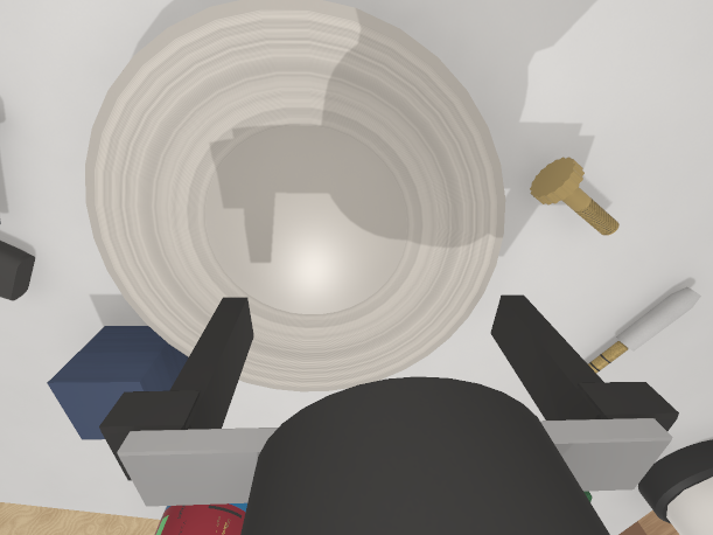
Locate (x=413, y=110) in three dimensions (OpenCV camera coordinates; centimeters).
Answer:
(2.0, -5.6, 11.6)

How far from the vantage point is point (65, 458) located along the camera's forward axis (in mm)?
226

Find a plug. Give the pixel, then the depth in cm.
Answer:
(648,326), 17.8 cm

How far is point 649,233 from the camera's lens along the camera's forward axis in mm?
161

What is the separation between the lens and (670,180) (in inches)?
5.86

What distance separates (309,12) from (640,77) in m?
0.129

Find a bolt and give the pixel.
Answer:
(563,185)

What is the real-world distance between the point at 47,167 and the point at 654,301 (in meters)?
0.304

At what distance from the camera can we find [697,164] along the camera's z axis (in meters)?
0.146

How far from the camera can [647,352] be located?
0.652 feet

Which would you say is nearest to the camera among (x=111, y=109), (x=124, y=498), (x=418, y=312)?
(x=111, y=109)

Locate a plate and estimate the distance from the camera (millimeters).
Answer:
(296,189), 140 millimeters

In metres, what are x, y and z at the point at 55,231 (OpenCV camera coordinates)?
(-0.139, -0.016, 0.148)

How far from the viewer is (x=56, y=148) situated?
132 mm

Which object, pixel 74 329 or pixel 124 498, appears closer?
pixel 74 329

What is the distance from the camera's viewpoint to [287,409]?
0.691 feet

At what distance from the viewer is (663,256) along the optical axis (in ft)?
0.549

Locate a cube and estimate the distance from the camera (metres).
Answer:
[113, 374], 0.144 metres

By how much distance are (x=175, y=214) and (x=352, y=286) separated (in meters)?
0.086

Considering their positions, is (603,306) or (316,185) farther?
(603,306)

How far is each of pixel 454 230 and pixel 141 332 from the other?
167 mm
